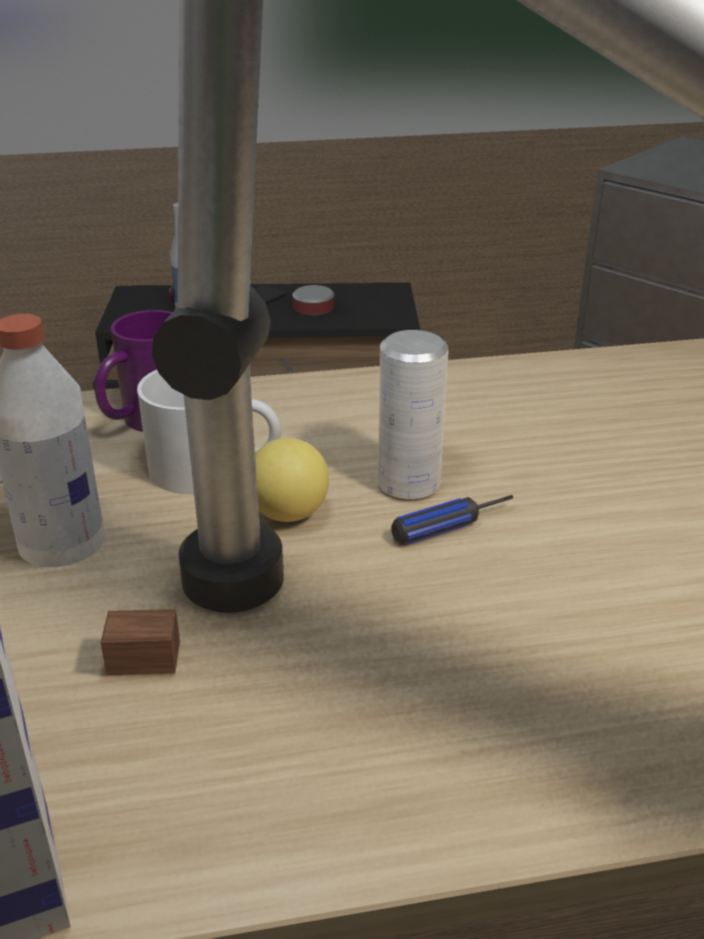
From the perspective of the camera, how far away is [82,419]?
2.312ft

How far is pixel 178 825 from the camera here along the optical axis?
546 mm

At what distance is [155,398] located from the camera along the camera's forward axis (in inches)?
33.08

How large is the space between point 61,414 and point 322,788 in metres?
0.311

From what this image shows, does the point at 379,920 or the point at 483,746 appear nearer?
the point at 379,920

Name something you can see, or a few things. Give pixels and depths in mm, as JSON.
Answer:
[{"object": "bottle", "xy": [45, 451], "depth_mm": 686}, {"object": "screwdriver", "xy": [438, 519], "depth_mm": 761}]

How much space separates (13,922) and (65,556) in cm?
30.7

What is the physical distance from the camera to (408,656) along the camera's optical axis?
2.163 feet

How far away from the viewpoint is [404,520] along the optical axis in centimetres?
75.3

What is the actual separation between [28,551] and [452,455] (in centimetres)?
36.8

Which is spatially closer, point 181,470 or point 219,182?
point 219,182

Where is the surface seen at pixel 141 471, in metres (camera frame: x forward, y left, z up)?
(0.851, 0.183, -0.002)

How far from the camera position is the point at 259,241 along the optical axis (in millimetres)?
3752

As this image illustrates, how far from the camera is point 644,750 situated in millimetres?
591

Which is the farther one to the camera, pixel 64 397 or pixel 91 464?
pixel 91 464

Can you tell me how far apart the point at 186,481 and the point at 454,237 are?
316.4 centimetres

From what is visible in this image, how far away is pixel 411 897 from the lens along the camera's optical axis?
509 millimetres

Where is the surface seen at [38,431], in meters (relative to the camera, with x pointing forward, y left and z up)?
(0.676, 0.217, 0.026)
